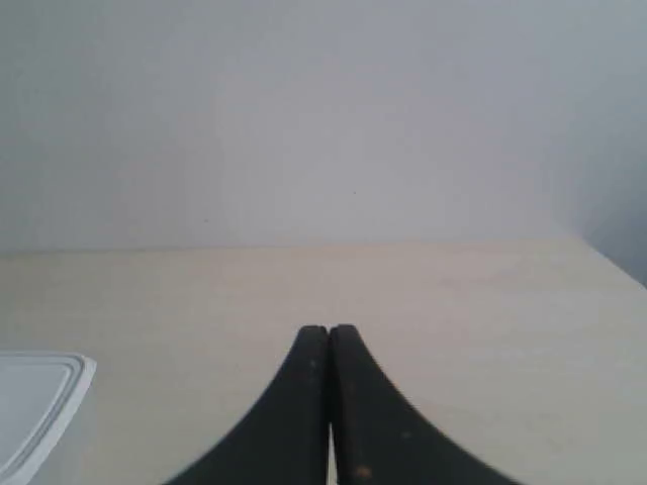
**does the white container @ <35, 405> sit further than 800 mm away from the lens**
no

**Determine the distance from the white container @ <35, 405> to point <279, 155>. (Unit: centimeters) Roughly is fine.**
37 cm

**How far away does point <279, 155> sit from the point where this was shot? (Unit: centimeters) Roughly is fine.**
63 cm

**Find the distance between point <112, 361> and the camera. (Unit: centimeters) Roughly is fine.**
45 cm

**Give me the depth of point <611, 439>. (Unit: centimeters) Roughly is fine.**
38 cm

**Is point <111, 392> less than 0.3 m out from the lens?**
no

